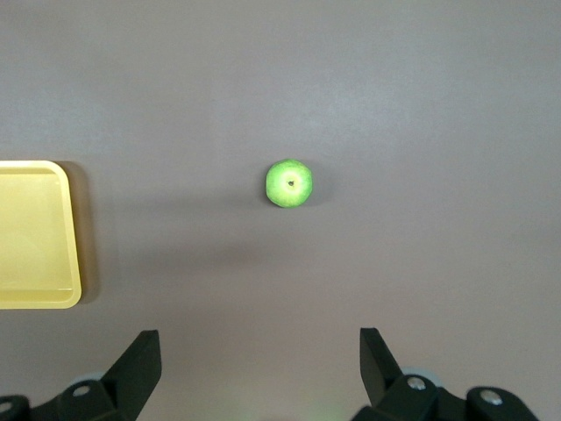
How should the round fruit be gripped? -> Close the jaws gently around its sides so it isn't bruised or sent rolling.
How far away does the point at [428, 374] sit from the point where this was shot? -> Around 25.6 inches
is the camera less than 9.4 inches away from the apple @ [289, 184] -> No
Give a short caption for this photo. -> Green apple and yellow tray on grey
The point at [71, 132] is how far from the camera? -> Around 22.7 inches
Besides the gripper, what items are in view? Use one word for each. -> apple, tray
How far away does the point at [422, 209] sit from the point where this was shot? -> Around 23.4 inches
